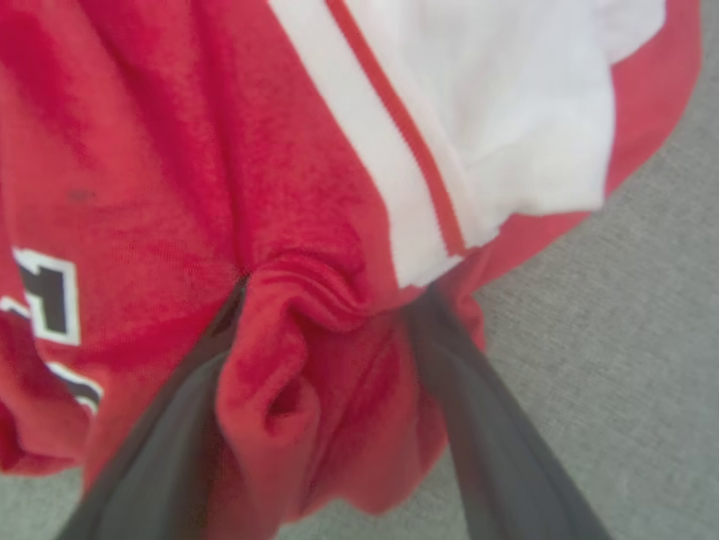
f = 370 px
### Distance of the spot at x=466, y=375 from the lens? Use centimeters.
About 7.3 centimeters.

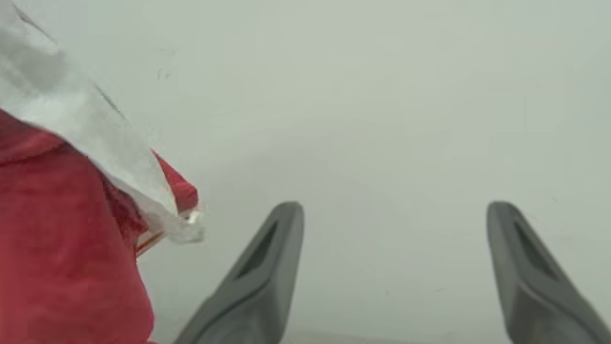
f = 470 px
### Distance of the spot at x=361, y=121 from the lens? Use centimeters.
About 60.5 centimeters.

